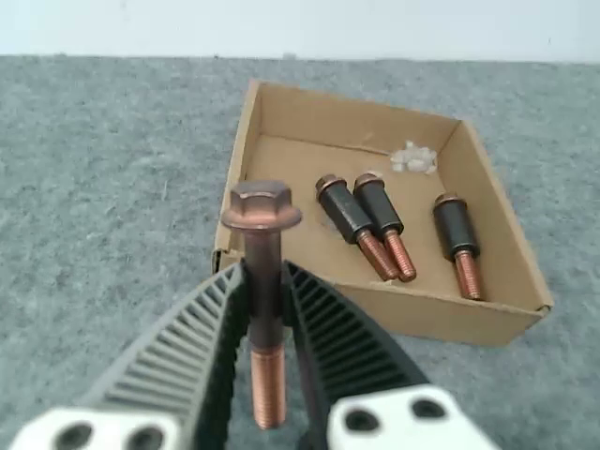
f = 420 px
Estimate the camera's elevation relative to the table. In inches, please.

7.0 inches

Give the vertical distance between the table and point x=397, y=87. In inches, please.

0.0 inches

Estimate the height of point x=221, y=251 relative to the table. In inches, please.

1.7 inches

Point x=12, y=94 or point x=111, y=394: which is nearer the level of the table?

point x=12, y=94

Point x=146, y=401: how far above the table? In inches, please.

3.8 inches

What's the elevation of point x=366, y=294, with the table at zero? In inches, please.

1.3 inches

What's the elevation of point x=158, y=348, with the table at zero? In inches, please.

3.6 inches

